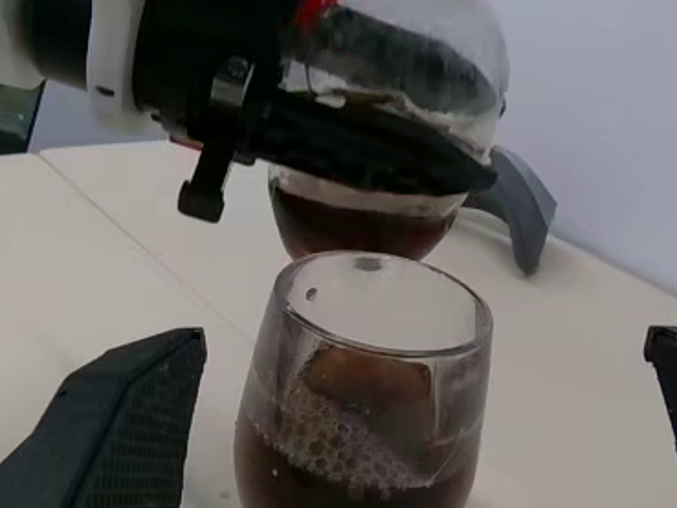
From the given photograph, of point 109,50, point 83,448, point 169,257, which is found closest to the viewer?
point 83,448

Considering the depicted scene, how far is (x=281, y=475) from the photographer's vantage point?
172 millimetres

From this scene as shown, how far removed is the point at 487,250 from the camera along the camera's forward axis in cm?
65.4

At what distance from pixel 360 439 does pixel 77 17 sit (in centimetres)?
14.0

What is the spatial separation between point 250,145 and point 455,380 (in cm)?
9.0

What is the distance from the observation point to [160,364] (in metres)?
0.09

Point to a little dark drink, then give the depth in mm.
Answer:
(336,220), 222 mm

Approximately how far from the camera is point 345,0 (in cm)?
19.6

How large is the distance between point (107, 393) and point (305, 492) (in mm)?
105

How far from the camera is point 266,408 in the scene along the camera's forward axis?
17.4 cm

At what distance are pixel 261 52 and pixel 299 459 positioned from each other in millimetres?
108

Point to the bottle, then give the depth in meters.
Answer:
(393,65), 0.198 meters

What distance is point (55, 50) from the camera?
0.693ft

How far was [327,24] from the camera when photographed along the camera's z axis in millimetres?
197

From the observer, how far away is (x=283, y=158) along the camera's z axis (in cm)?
21.2

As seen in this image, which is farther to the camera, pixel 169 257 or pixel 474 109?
pixel 169 257

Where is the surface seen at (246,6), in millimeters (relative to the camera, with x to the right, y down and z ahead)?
(-25, -66, 197)

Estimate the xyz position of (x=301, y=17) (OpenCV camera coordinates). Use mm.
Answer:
(-10, -64, 199)
